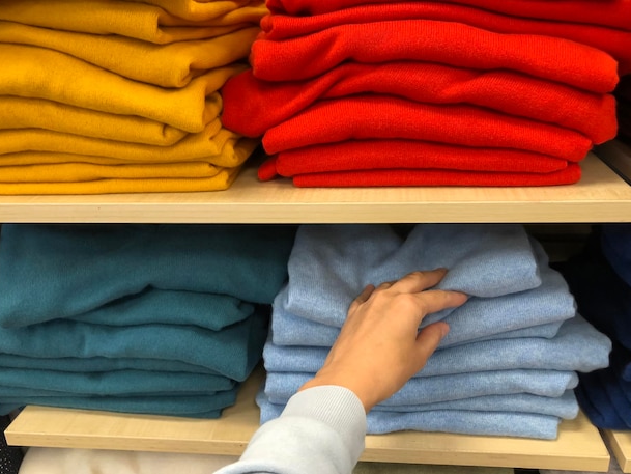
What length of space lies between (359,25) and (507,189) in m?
0.20

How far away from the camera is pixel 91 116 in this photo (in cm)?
51

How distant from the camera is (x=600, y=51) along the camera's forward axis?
47 centimetres

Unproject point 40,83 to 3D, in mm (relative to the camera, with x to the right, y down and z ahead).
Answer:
(-239, -134, 485)

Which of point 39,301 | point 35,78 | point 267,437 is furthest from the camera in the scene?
point 39,301

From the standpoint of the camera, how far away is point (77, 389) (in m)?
0.65

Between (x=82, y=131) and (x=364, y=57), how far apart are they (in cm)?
27

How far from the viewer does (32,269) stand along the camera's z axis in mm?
603

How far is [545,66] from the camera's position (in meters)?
0.46

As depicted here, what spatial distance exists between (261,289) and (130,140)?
0.70 ft

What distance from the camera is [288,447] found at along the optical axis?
1.31 ft

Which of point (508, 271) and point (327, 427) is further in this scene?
point (508, 271)

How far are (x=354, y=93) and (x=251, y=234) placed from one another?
0.74ft

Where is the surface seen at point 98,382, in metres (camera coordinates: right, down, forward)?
(-0.25, 0.17, 0.65)

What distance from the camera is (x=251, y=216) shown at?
1.67 feet

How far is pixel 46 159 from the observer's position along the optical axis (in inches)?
21.4

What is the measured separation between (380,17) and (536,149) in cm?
18

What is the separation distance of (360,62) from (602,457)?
463 mm

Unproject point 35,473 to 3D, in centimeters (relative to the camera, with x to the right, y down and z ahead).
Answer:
(-36, 30, 71)

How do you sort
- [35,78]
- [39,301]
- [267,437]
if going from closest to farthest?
1. [267,437]
2. [35,78]
3. [39,301]

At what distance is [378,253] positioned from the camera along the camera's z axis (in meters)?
0.65

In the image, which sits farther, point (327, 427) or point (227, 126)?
point (227, 126)
